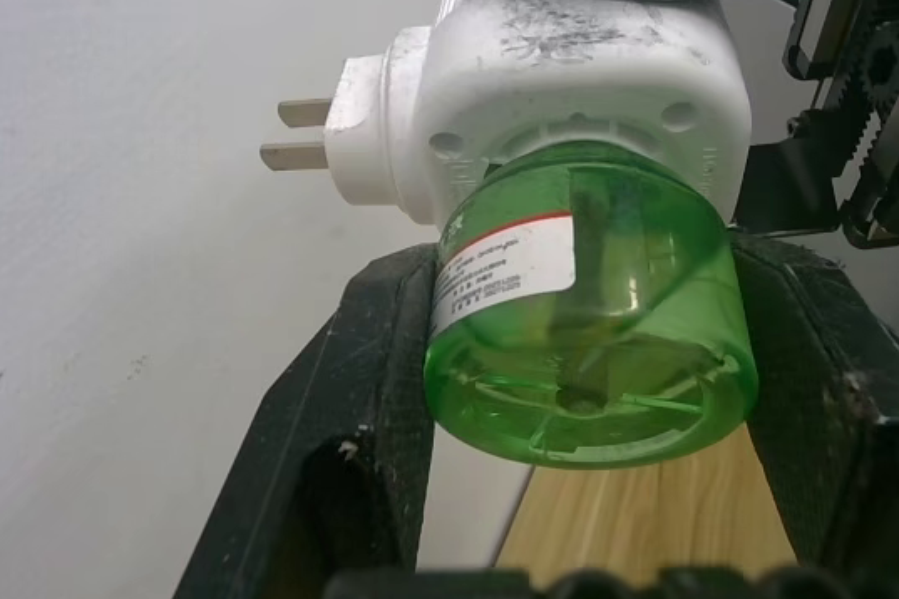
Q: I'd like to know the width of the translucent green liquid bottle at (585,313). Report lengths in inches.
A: around 1.4 inches
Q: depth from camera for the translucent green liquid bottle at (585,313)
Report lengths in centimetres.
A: around 7.1 centimetres
